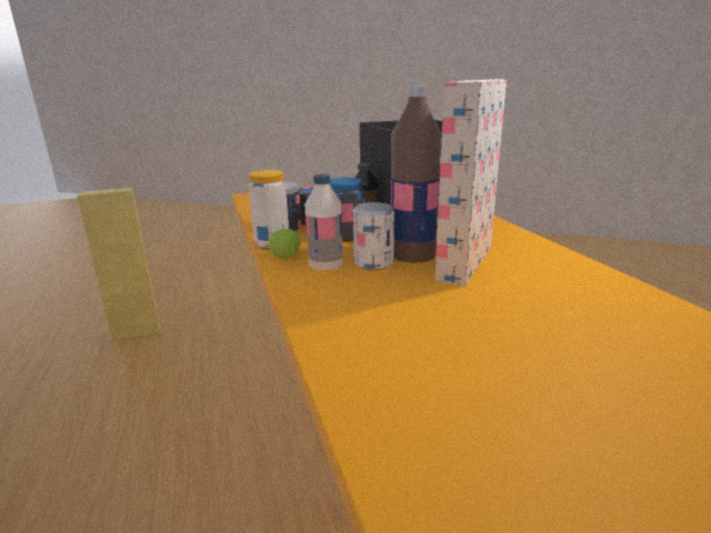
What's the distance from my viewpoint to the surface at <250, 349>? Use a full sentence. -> In camera coordinates, the surface at <250, 349> has a depth of 207.9 cm.
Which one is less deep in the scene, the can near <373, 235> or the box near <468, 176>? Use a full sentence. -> Measured from the camera, the closer of the can near <373, 235> and the box near <468, 176> is the box.
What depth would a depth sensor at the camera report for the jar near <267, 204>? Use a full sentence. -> Looking through the camera, the jar near <267, 204> is about 93.1 cm away.
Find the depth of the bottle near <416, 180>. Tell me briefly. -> The depth of the bottle near <416, 180> is 83.0 cm.
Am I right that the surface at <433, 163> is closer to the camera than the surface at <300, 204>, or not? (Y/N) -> Y.
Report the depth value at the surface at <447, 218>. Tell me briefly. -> The depth of the surface at <447, 218> is 76.0 cm.
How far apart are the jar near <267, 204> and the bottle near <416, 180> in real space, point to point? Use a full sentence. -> The distance of the jar near <267, 204> from the bottle near <416, 180> is about 30.1 cm.
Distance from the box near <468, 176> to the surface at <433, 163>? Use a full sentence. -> The surface at <433, 163> and the box near <468, 176> are 12.1 cm apart.
